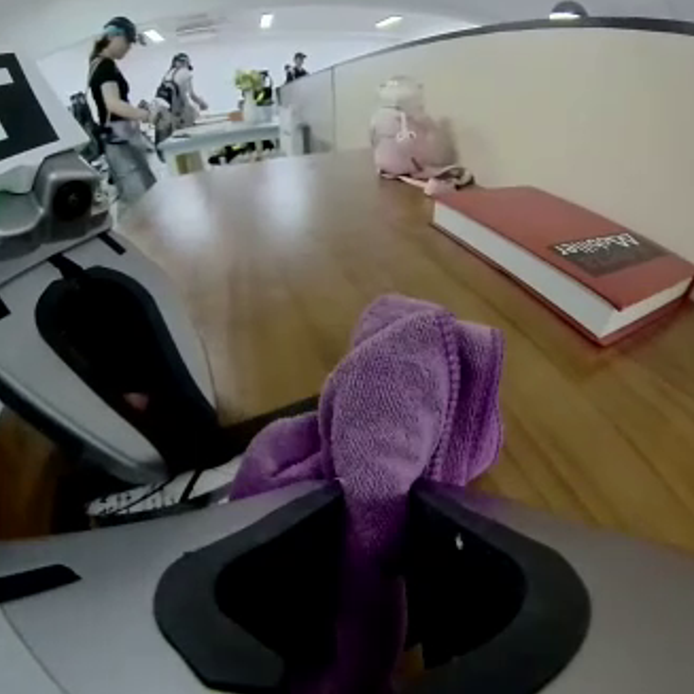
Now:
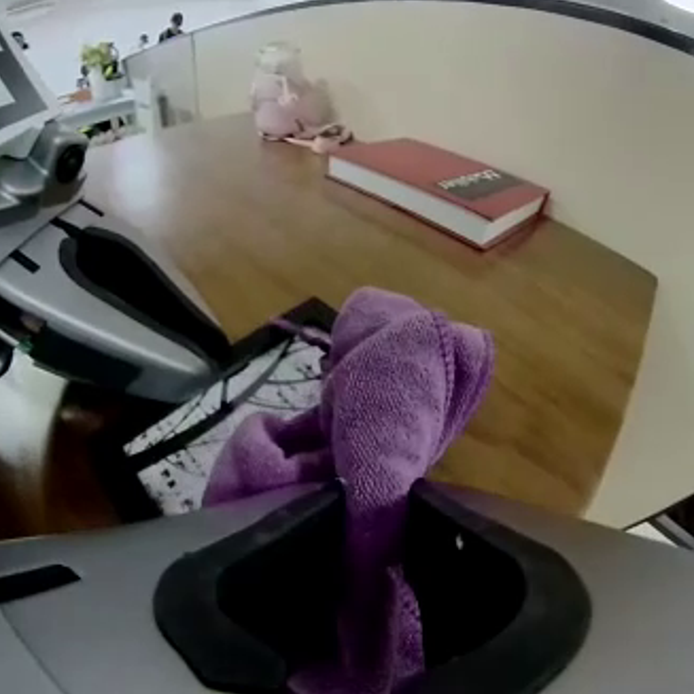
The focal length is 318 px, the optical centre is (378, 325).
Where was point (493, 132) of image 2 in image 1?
[634, 187]
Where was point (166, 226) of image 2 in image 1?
[248, 258]
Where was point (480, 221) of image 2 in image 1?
[603, 307]
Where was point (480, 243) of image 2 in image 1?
[599, 335]
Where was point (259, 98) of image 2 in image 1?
[379, 134]
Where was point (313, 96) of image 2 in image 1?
[434, 135]
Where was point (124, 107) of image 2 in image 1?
[270, 131]
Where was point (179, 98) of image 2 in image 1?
[319, 128]
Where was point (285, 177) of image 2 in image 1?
[390, 219]
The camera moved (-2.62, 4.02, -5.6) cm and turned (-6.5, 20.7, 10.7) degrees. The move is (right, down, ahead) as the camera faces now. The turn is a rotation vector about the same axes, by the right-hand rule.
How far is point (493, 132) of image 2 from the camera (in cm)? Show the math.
Same point in image 1: (634, 187)
Lens distortion: too large to triangulate
Depth by eye: about 38.7 cm
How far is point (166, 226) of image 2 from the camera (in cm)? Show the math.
Same point in image 1: (248, 258)
Lens distortion: too large to triangulate
Depth by eye: about 29.4 cm
